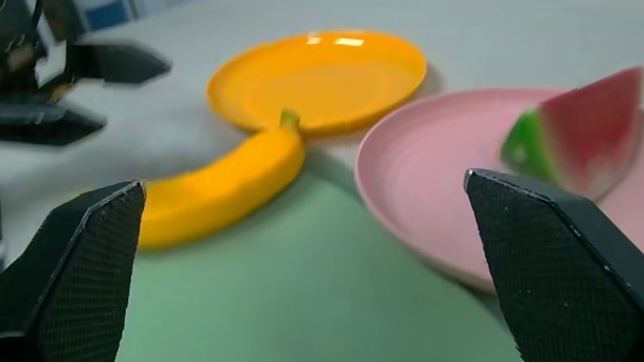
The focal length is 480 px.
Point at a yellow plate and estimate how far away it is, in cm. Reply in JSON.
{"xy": [341, 78], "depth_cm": 45.1}
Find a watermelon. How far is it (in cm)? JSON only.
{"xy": [575, 141], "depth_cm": 25.6}
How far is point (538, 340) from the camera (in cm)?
7.7
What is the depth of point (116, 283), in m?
0.083
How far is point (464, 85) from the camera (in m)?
0.399
